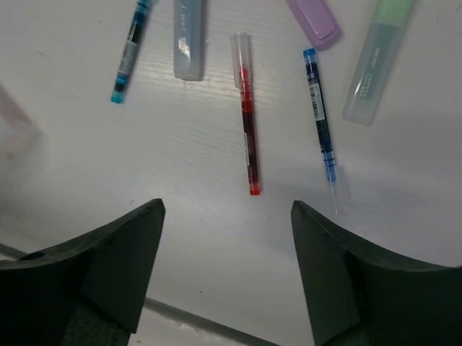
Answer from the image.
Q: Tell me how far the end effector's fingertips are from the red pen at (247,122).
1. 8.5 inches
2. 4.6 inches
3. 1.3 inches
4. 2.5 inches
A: 2.
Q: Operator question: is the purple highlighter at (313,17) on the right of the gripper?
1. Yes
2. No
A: 1.
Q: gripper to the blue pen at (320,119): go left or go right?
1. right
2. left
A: 1.
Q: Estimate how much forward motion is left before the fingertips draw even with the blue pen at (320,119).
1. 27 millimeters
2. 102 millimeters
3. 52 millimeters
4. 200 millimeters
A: 2.
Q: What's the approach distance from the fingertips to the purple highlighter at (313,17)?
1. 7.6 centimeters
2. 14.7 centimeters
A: 2.
